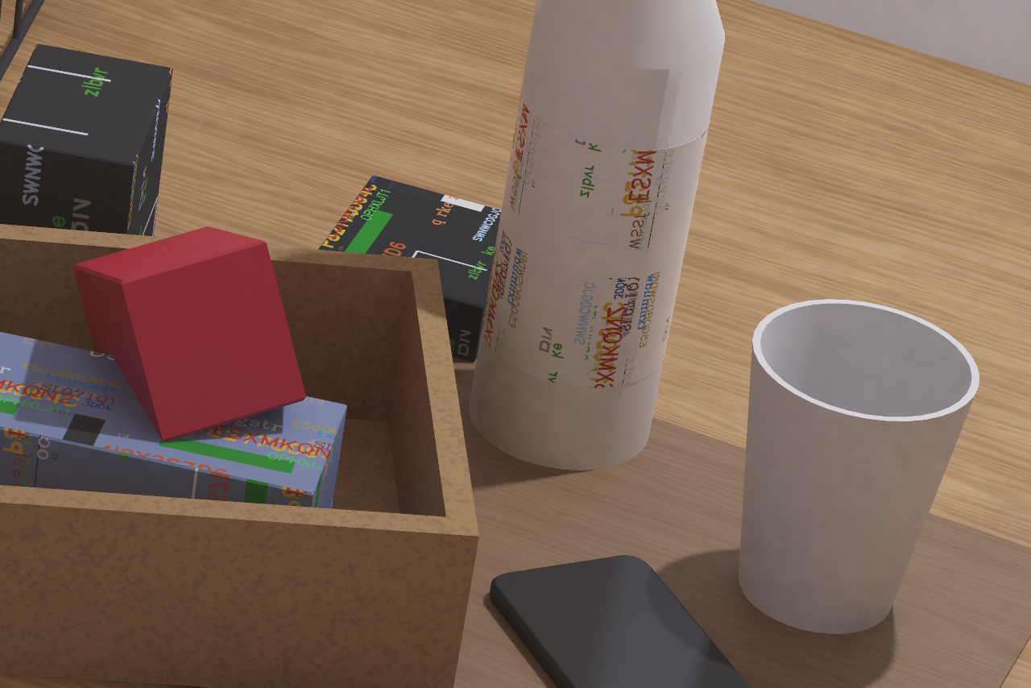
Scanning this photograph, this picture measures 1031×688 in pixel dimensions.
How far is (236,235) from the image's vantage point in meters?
1.60

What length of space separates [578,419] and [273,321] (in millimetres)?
182

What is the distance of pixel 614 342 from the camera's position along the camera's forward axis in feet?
5.55

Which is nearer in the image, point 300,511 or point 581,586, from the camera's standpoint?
point 300,511

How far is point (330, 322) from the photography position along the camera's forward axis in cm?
170.0

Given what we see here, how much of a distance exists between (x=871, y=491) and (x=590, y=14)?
0.21 metres

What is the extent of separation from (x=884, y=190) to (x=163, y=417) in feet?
1.71

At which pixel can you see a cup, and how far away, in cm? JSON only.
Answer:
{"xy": [841, 466], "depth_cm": 159.5}

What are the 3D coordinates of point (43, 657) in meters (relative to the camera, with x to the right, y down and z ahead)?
(-0.173, 0.115, 1.542)

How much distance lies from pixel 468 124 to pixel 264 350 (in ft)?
1.36

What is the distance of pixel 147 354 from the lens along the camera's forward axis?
156.1 centimetres

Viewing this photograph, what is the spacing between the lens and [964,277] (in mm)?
1914

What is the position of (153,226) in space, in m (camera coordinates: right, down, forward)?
(-0.157, -0.051, 1.824)

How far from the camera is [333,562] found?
1.53 metres

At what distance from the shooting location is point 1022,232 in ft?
6.43

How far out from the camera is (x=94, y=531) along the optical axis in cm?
151.6

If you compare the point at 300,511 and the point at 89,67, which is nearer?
the point at 300,511

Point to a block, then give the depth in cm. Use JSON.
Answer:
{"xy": [193, 329], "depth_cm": 156.6}

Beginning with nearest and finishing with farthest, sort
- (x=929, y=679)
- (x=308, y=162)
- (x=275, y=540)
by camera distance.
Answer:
(x=275, y=540), (x=929, y=679), (x=308, y=162)
